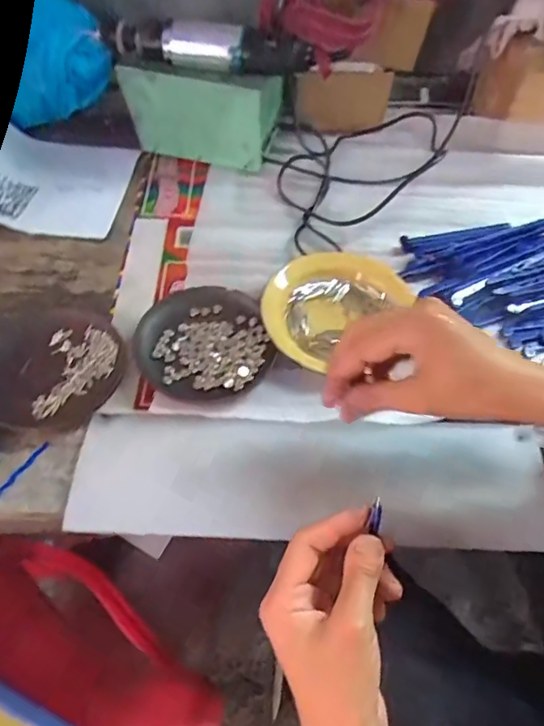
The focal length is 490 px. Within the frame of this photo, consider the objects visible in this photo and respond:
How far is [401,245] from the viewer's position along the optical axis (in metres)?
0.489

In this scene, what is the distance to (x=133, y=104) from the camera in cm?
51.7

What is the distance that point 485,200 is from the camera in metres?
0.532

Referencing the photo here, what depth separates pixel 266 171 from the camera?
549 millimetres

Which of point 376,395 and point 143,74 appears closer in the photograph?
point 376,395

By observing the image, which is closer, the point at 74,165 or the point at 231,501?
the point at 231,501

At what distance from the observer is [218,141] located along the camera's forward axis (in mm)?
529

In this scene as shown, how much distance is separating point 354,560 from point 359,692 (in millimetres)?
64

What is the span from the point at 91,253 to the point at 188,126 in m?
0.172

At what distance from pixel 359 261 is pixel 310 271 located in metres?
0.047

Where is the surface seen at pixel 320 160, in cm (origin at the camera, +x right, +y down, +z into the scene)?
(5.3, -21.9, 53.4)

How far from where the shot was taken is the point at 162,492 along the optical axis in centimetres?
35.5

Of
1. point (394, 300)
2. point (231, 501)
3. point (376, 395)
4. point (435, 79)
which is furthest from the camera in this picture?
point (435, 79)

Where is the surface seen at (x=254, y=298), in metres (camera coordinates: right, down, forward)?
(-0.015, -0.057, 0.437)

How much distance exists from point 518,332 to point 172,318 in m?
0.305

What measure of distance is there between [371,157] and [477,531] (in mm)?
401

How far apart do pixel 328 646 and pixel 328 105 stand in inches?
22.22

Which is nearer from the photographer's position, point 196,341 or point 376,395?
point 376,395

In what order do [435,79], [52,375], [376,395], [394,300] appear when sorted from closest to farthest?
[376,395] → [52,375] → [394,300] → [435,79]

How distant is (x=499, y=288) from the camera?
1.446 feet

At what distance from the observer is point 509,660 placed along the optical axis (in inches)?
15.82

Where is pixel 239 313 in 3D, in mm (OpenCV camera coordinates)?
(-29, -44, 433)

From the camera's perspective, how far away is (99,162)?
0.548 meters
